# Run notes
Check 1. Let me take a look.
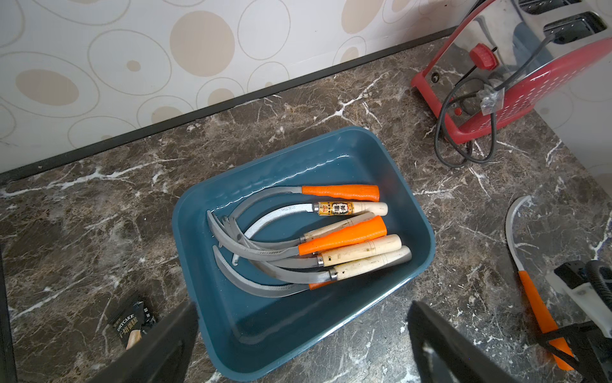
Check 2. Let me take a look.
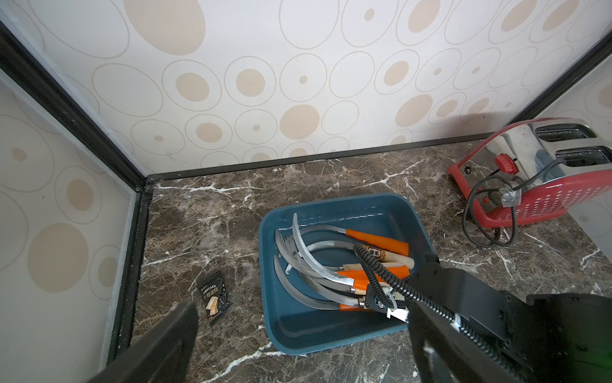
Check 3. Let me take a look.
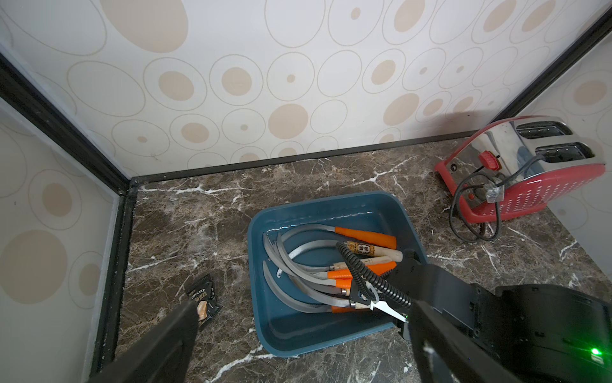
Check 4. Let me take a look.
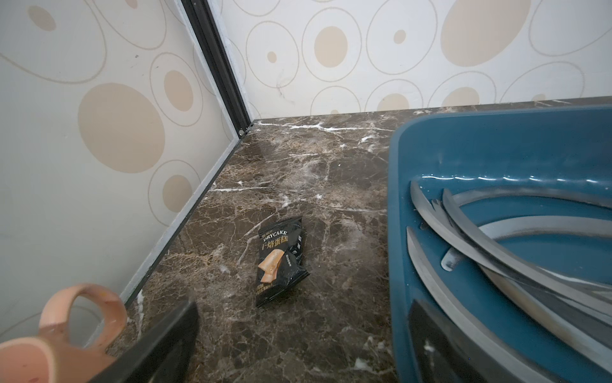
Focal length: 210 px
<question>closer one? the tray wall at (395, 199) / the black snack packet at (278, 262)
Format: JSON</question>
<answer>{"answer": "tray wall"}</answer>
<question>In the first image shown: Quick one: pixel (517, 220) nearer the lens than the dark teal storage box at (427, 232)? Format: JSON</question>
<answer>{"answer": false}</answer>
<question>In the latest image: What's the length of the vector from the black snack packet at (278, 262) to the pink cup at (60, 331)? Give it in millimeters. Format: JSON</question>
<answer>{"answer_mm": 138}</answer>
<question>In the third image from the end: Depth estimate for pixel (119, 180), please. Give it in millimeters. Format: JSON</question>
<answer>{"answer_mm": 522}</answer>
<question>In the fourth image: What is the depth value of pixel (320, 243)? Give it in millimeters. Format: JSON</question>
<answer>{"answer_mm": 224}</answer>
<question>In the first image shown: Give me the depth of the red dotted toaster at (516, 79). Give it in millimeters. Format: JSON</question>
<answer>{"answer_mm": 334}</answer>
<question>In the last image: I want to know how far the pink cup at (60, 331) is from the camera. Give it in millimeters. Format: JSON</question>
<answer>{"answer_mm": 121}</answer>
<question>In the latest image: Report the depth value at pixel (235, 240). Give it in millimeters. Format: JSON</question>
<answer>{"answer_mm": 248}</answer>
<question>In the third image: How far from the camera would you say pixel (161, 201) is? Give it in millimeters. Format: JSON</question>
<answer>{"answer_mm": 510}</answer>
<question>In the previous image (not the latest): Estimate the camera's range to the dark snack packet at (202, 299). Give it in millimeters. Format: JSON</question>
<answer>{"answer_mm": 403}</answer>
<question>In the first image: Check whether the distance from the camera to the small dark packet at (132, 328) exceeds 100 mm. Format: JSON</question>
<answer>{"answer": true}</answer>
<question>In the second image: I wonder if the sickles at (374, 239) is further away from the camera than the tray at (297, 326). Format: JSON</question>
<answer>{"answer": true}</answer>
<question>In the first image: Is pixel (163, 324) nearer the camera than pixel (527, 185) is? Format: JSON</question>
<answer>{"answer": true}</answer>
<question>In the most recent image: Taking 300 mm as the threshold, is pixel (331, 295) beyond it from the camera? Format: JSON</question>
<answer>{"answer": false}</answer>
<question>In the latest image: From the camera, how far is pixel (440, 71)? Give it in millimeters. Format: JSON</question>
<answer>{"answer_mm": 362}</answer>
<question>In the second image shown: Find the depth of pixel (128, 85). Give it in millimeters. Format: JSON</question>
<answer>{"answer_mm": 391}</answer>
